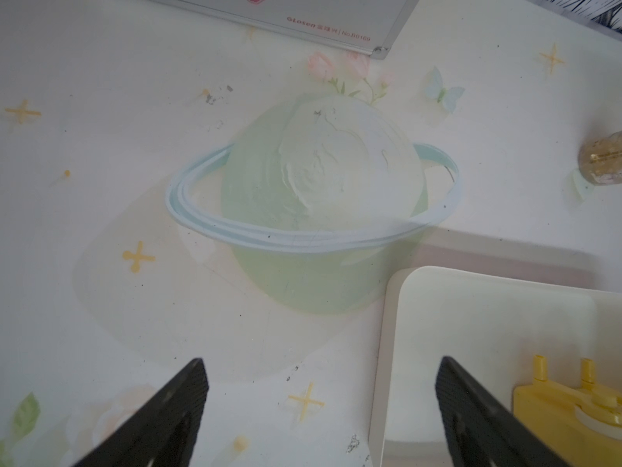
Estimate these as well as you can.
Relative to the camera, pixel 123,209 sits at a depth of 222 millimetres.
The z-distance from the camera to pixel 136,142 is 224 millimetres.
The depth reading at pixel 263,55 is 236 millimetres.
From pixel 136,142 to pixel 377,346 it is 269 millimetres.
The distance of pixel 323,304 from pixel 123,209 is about 183 millimetres.
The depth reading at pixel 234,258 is 231 millimetres.
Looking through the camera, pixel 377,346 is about 246 millimetres away.
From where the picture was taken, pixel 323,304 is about 240 millimetres away.
